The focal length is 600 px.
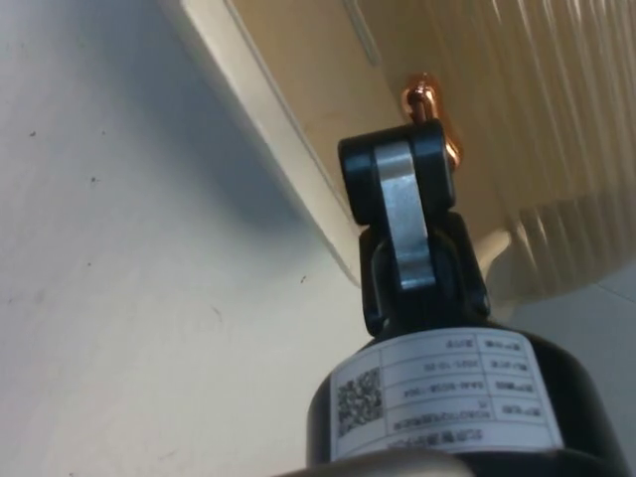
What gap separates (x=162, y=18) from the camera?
389 mm

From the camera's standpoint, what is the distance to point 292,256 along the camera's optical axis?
50.3cm

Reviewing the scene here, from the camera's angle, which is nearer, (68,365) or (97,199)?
(97,199)

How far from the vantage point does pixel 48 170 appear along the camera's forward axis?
388mm

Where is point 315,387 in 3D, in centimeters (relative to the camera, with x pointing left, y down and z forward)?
(0.4, 12.9, 56.7)

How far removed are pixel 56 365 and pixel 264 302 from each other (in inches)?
6.43

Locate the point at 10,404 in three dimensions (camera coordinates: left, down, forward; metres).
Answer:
(0.218, 0.110, 0.430)

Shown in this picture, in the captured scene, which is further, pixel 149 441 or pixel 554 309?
pixel 554 309

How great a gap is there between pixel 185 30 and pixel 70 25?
4.82 inches

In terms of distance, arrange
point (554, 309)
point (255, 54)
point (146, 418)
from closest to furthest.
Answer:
point (255, 54) < point (146, 418) < point (554, 309)

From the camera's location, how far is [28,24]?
355mm

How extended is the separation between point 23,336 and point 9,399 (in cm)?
5.0

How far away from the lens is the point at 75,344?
17.23 inches

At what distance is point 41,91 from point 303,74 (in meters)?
0.176

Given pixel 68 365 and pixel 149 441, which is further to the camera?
pixel 149 441

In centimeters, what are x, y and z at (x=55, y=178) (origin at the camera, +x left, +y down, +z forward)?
(17.0, -4.6, 39.2)

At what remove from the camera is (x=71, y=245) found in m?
0.412

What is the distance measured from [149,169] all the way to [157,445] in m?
0.234

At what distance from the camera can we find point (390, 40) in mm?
445

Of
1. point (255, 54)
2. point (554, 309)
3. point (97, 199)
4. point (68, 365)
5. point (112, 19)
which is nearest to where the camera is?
point (255, 54)

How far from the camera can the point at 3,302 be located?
0.403m

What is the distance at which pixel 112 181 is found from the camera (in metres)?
0.410

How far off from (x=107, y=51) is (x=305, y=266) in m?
0.227
